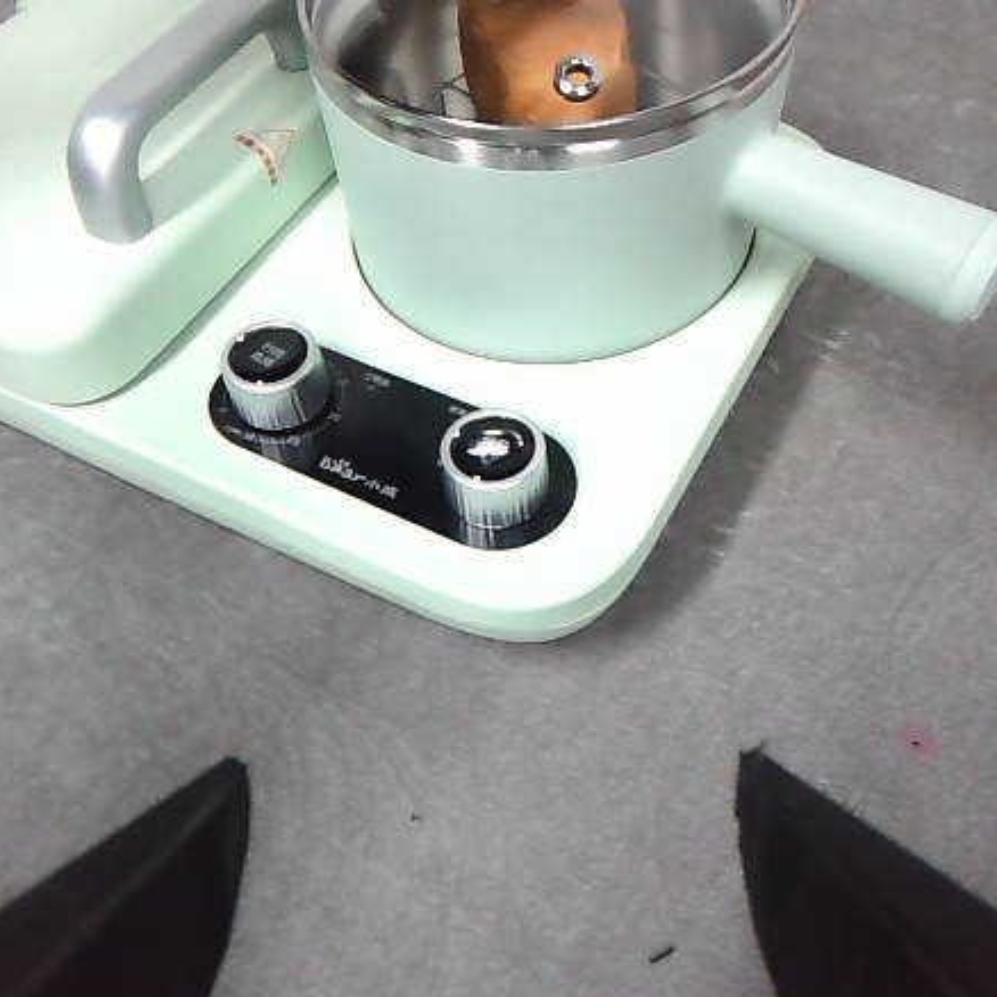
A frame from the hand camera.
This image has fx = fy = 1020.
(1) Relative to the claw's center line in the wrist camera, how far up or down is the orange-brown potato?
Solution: 9.5 centimetres up
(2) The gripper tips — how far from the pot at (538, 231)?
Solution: Roughly 22.6 centimetres
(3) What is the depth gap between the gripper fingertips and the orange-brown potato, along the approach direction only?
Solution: Roughly 25.7 centimetres
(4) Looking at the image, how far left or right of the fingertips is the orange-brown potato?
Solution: 0.8 centimetres to the right
